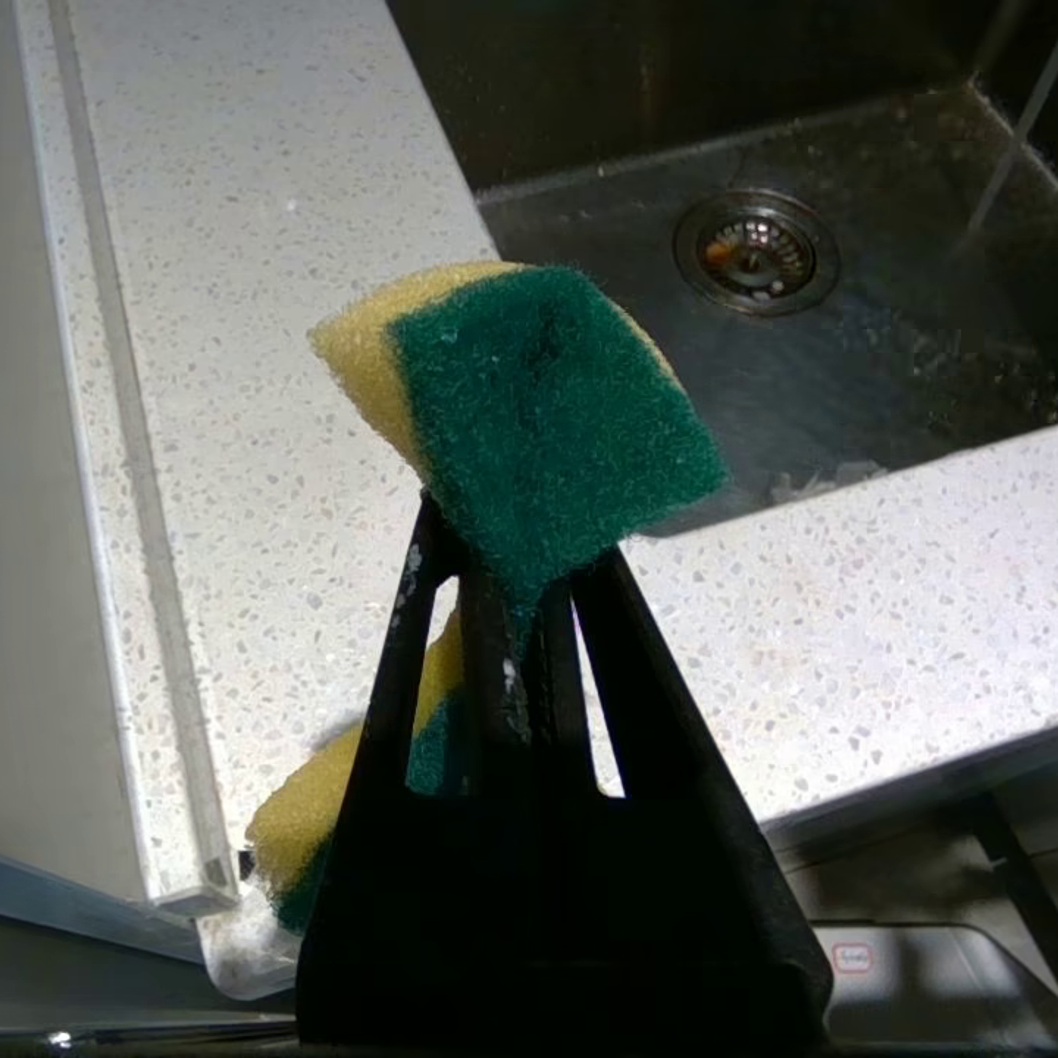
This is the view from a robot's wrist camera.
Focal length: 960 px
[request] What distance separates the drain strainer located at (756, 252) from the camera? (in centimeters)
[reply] It's roughly 66.9 centimeters from the lens.
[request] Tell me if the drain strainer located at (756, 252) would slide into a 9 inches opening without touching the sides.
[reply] Yes
